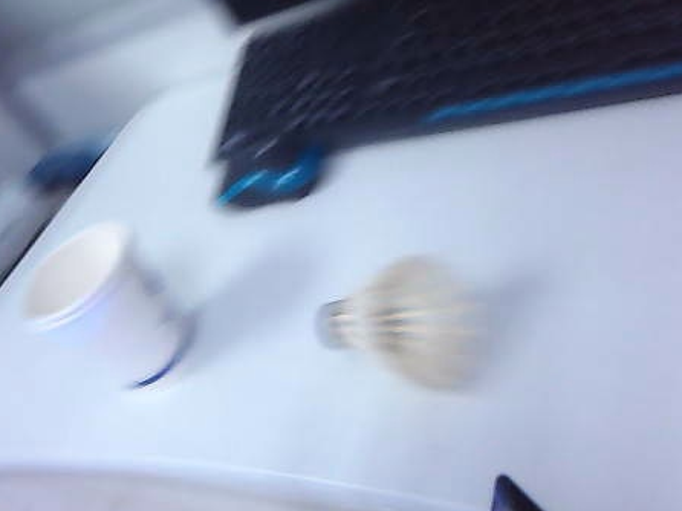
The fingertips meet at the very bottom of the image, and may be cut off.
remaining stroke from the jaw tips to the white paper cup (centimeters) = 23.6
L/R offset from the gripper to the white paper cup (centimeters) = 9.7 left
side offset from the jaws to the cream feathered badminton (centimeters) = 6.7 right
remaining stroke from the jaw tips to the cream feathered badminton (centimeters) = 21.4
